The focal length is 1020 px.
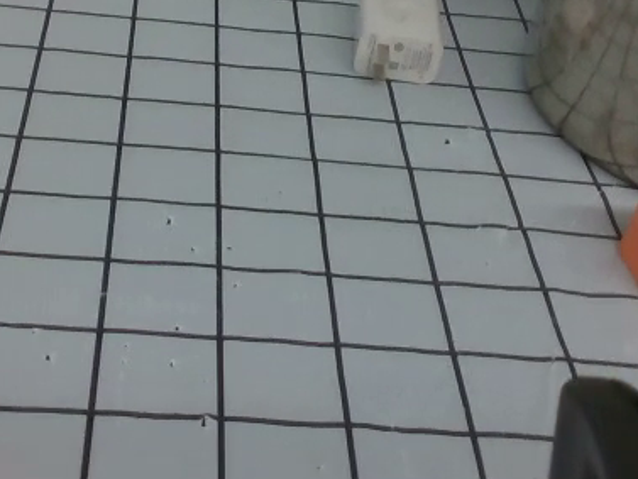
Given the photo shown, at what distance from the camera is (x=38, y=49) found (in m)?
0.550

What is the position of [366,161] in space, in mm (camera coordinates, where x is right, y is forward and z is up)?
(24, 520, 40)

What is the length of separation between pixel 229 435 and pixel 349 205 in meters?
0.152

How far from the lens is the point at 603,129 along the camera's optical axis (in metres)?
0.535

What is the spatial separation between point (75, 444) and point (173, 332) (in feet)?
0.216

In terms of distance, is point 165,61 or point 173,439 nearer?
point 173,439

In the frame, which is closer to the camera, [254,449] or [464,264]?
[254,449]

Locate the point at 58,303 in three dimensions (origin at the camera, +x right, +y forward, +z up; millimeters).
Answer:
(-106, 410, -26)

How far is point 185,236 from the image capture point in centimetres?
45.4

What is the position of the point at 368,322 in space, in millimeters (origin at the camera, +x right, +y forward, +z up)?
(20, 433, -35)

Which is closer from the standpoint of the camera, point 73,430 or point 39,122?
point 73,430

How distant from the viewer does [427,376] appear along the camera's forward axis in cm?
41.6

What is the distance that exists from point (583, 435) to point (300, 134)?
0.433 metres

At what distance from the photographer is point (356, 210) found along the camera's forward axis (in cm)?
48.9

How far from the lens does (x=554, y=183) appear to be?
1.749ft

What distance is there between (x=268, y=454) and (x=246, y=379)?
0.115ft

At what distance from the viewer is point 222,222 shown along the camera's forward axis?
46.6 cm

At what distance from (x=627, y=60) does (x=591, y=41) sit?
0.072 feet

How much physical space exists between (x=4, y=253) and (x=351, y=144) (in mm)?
190

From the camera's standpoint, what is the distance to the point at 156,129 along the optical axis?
20.16 inches

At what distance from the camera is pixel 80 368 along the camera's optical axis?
1.269 feet
